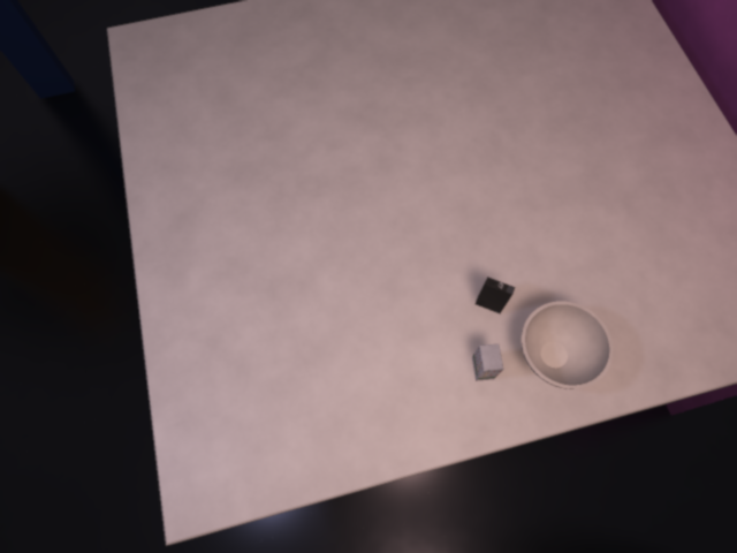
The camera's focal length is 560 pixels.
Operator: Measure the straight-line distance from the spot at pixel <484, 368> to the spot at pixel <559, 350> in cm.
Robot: 13.1 centimeters
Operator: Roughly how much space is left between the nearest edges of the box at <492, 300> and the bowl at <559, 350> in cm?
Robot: 3.1 centimeters
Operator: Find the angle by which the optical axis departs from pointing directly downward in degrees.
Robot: 22 degrees
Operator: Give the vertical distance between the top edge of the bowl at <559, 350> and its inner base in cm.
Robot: 5.4 centimeters
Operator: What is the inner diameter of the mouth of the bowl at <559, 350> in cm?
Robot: 10.3 centimeters
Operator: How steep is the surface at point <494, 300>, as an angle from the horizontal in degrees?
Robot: 90 degrees
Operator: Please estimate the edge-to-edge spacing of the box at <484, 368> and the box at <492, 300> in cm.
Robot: 6.0 centimeters
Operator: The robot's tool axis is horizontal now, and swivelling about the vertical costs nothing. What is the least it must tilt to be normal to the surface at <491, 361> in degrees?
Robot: 90 degrees
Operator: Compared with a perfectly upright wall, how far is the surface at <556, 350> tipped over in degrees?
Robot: 89 degrees
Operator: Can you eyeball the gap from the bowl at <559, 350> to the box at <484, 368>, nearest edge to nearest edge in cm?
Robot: 2.9 centimeters
